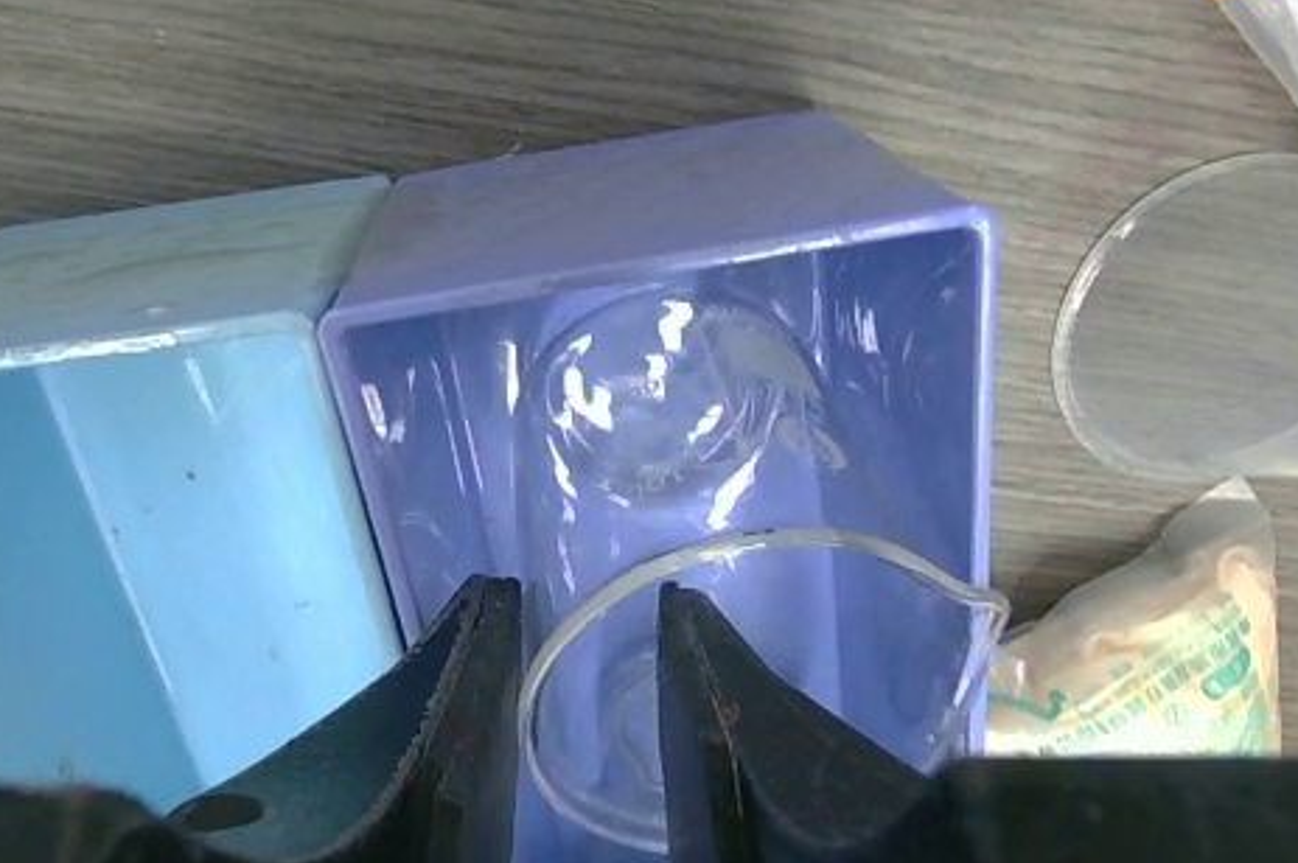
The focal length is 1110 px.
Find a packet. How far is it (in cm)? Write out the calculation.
Pixel: (1153, 659)
Edge pixels: (1035, 622), (1273, 617)
Size in the image = sqrt((1273 - 1035)**2 + (622 - 617)**2) = 238 px
True size ~ 4.6 cm
Depth = focal length * true size / size in the image = 1110 * 4.6 / 238 = 21.5 cm
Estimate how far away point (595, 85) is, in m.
0.177
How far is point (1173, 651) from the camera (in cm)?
20.6
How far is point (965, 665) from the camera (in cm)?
14.7
